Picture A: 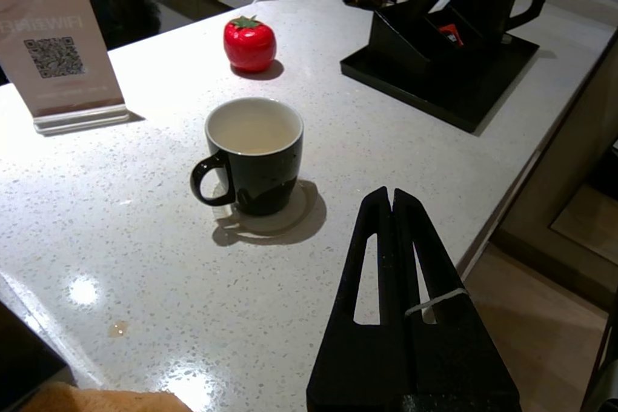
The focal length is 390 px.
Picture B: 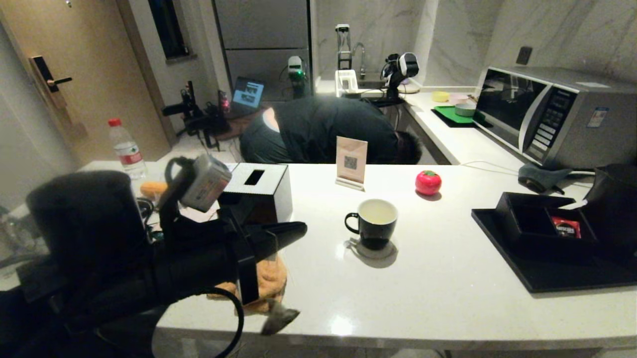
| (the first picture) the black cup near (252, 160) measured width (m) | 0.085 |
